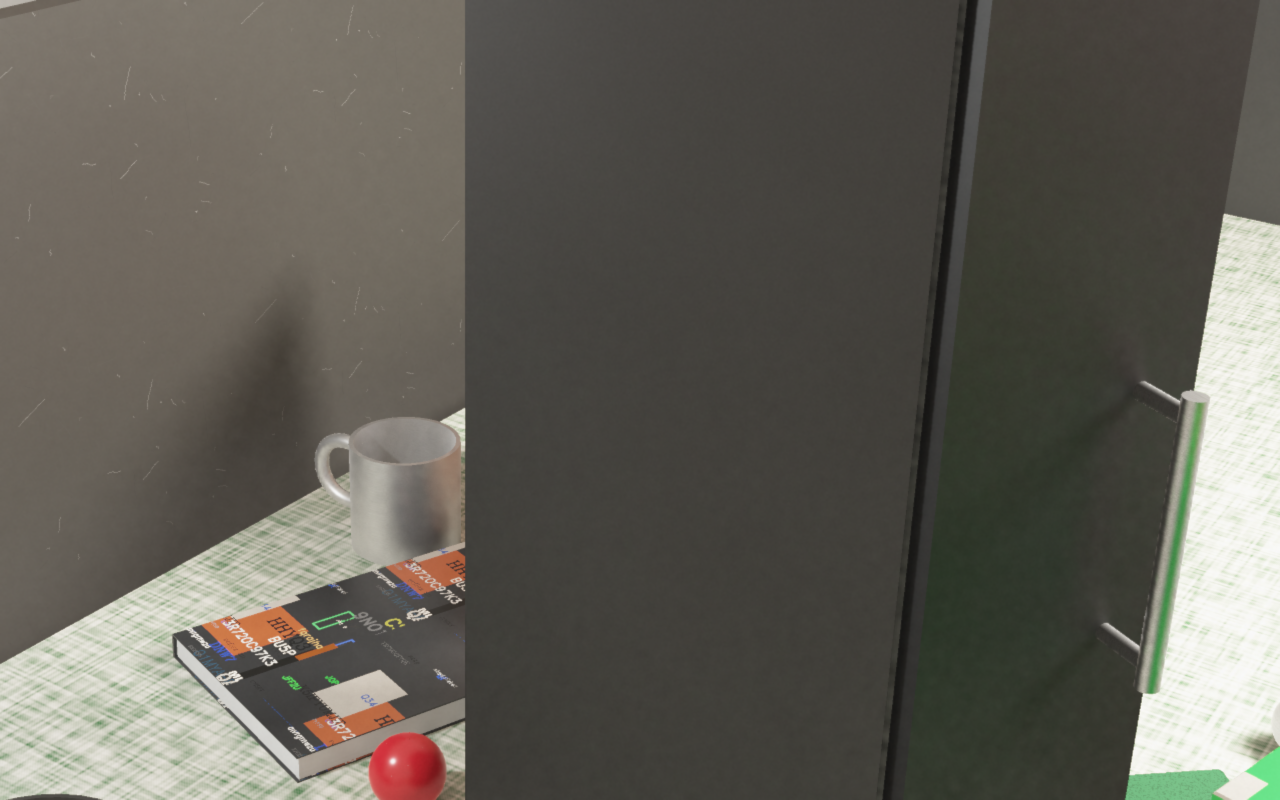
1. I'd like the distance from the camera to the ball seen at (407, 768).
106.6cm
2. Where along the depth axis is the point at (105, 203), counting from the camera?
128.7cm
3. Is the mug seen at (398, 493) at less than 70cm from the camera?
no
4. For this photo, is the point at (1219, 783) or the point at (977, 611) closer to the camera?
the point at (977, 611)
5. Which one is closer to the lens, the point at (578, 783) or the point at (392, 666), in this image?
the point at (578, 783)
